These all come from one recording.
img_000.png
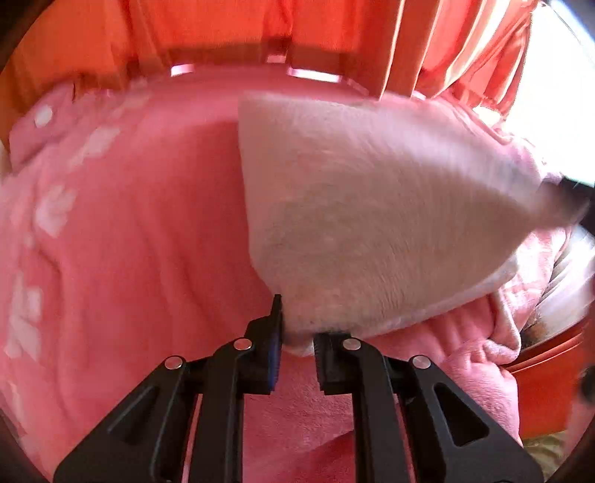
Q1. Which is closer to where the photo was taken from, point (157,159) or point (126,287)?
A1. Point (126,287)

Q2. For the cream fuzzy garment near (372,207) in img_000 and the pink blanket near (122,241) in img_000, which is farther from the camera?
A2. The pink blanket

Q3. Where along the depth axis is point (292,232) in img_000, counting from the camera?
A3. 4.7 inches

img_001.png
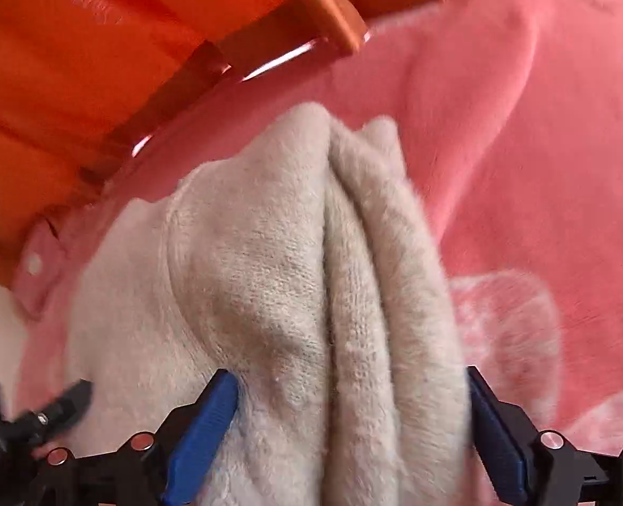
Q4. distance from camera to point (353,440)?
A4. 3.2 inches

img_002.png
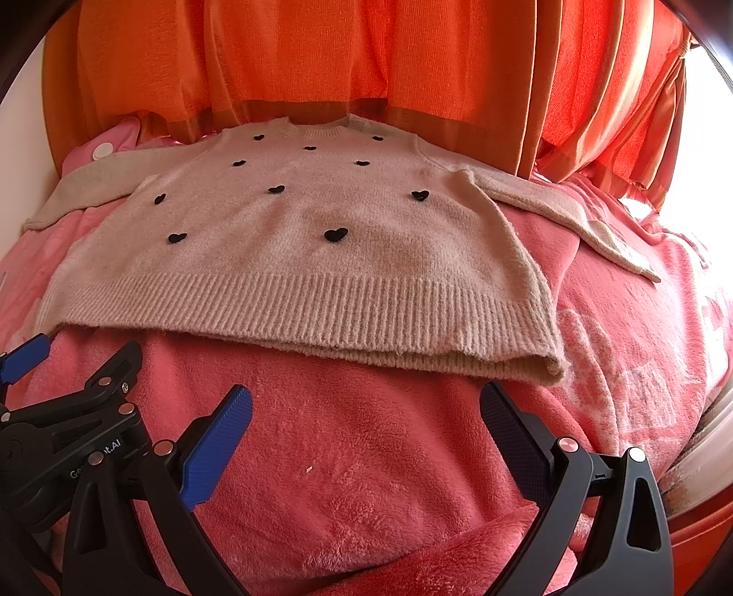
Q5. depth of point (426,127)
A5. 17.1 inches

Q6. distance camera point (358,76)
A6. 15.0 inches

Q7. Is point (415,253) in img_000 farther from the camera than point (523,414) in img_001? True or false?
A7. True

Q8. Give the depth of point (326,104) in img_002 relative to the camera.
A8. 16.8 inches

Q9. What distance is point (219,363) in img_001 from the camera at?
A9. 4.4 inches

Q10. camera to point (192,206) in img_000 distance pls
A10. 7.1 inches

